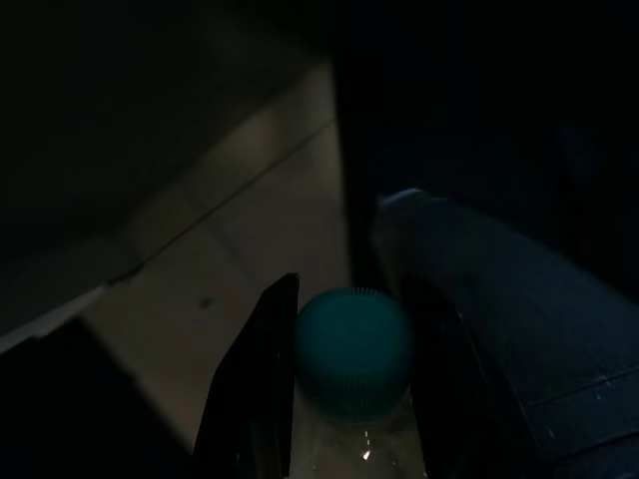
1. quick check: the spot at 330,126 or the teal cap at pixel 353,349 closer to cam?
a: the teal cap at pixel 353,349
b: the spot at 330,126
a
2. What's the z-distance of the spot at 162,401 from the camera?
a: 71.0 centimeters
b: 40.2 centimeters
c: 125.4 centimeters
a
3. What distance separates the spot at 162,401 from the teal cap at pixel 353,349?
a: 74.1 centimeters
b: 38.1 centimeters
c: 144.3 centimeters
a
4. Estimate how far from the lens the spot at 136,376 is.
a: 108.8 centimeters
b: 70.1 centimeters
b
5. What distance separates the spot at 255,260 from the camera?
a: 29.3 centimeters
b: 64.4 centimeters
b
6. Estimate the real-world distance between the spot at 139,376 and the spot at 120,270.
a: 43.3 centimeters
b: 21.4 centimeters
b
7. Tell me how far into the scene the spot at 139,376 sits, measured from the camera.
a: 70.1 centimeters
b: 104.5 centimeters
a
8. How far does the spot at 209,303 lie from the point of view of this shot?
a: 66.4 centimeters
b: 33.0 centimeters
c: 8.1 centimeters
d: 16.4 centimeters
a
